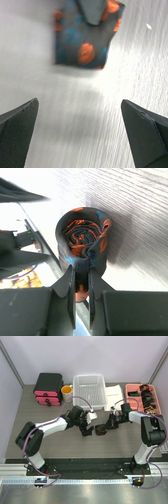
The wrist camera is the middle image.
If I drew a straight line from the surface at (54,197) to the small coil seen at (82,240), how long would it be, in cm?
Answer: roughly 15.2 centimeters
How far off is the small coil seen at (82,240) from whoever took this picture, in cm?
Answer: roughly 15.1 centimeters
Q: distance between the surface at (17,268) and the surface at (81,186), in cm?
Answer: roughly 15.0 centimeters
